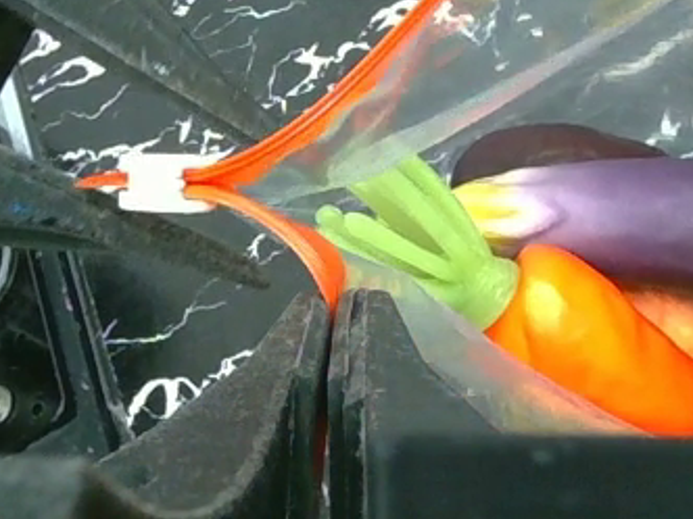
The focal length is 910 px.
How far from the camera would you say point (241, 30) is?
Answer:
It's about 49.1 cm away.
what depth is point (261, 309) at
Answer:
It's about 41.8 cm away.
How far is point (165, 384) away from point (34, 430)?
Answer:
Just about 6.7 cm.
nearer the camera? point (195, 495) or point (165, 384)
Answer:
Point (195, 495) is closest.
